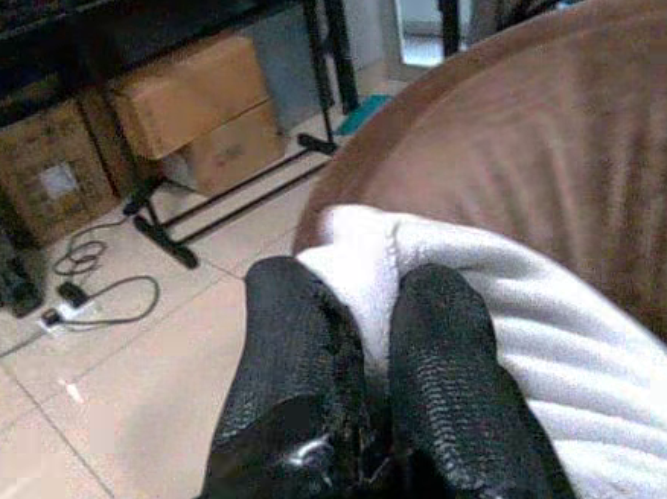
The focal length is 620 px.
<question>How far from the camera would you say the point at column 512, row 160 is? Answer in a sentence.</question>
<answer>The point at column 512, row 160 appears at a camera distance of 63.5 cm.</answer>
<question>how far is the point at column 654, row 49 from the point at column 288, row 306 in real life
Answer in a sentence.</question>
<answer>The vector from the point at column 288, row 306 to the point at column 654, row 49 has a length of 64.8 cm.</answer>
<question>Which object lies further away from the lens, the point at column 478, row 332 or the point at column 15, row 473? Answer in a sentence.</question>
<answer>Of the point at column 478, row 332 and the point at column 15, row 473, the one with the larger depth is the point at column 15, row 473.</answer>
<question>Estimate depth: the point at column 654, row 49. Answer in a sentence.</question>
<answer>The camera sees the point at column 654, row 49 at a depth of 60.7 cm.</answer>
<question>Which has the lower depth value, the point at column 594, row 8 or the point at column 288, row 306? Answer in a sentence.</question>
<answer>Between the point at column 594, row 8 and the point at column 288, row 306, the one that comes first in depth is the point at column 288, row 306.</answer>
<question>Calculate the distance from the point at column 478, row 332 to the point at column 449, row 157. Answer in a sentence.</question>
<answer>The straight-line distance between the point at column 478, row 332 and the point at column 449, row 157 is 57.3 cm.</answer>
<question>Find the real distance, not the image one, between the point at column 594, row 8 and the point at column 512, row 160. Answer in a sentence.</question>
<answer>The straight-line distance between the point at column 594, row 8 and the point at column 512, row 160 is 18.9 cm.</answer>
